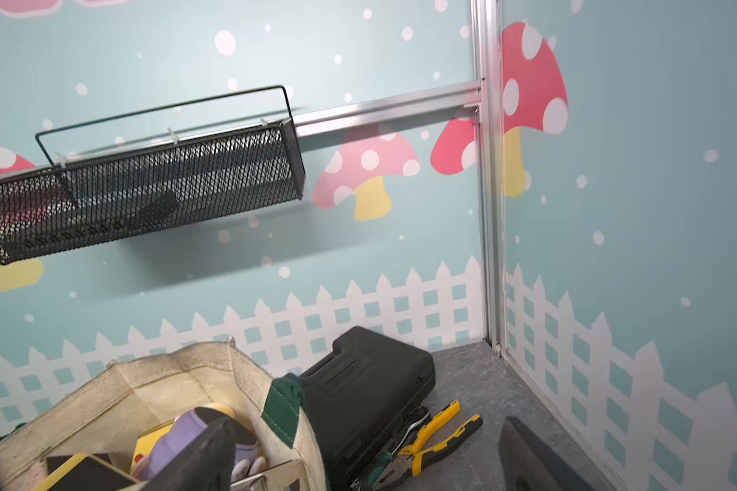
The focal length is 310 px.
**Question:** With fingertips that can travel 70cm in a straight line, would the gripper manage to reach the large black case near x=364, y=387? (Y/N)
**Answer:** Y

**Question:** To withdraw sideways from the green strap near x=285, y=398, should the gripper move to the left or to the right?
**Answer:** right

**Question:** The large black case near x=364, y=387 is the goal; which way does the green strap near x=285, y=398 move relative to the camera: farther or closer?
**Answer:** farther

